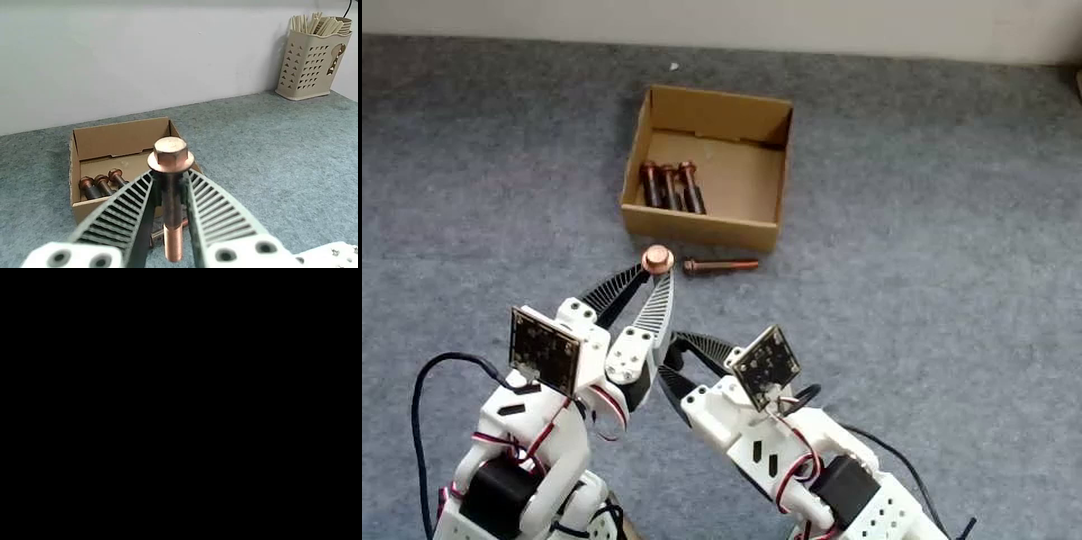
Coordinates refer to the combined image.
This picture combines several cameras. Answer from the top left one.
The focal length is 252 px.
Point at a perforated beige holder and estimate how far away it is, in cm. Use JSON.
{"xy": [310, 59], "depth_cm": 58.5}
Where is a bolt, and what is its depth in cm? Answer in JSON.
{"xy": [172, 201], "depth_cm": 12.4}
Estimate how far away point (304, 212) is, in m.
0.34
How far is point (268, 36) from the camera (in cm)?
59.6
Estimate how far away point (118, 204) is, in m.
0.10
